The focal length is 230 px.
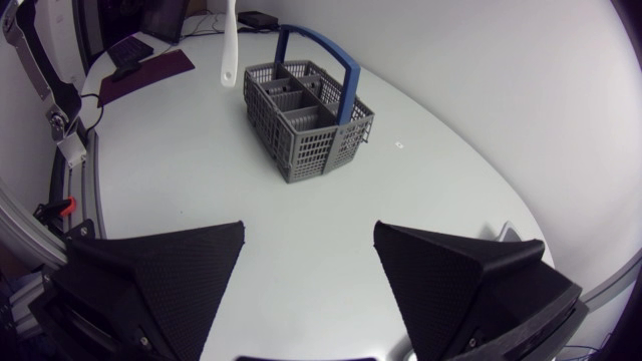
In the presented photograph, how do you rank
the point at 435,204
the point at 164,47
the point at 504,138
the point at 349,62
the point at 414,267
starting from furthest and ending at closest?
the point at 164,47 > the point at 504,138 > the point at 435,204 > the point at 349,62 > the point at 414,267

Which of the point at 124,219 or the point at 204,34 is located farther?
the point at 204,34

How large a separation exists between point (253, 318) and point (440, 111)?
2.425 ft

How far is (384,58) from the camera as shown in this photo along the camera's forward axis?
2.343 feet

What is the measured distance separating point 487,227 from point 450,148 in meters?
0.243

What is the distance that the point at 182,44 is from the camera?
745 mm

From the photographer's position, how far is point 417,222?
14.72 inches

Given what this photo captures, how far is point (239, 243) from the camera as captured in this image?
0.106 metres

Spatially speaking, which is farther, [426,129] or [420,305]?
[426,129]

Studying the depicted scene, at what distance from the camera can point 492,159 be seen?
552 mm

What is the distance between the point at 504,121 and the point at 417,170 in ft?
1.169

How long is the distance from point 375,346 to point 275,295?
0.156 m

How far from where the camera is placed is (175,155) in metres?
0.378

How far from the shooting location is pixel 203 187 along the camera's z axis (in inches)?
13.72

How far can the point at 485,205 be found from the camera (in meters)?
0.432

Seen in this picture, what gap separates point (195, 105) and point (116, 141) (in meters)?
0.213

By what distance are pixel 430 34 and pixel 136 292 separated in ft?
2.566

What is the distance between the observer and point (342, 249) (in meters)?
0.322

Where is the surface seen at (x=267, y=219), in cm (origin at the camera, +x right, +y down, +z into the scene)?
(-6.7, 7.6, 33.4)

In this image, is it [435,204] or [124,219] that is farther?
[435,204]

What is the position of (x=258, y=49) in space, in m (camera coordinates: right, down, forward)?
(-0.200, -0.445, 0.752)

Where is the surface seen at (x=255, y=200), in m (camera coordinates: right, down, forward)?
(-0.090, 0.049, 0.353)

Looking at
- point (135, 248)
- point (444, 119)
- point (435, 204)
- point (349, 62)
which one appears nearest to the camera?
point (135, 248)
